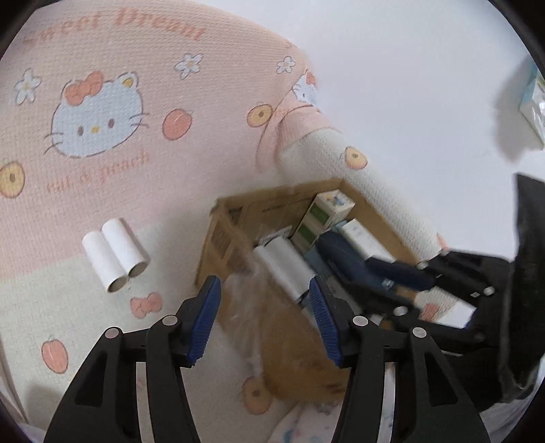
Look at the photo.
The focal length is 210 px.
> How far is the surface at column 157, row 301 located from the surface at column 215, row 110 in mm?
~404 mm
> What's the camera depth reading for the surface at column 215, row 110 in mm?
~408 mm
> How far from the camera would you say the surface at column 352, row 160 is in mm?
~411 mm
> What is the depth value of the surface at column 106, row 230 in mm?
~276 mm
> Camera-wise, the surface at column 347, row 223 or the surface at column 157, row 301, which is closer?
the surface at column 157, row 301
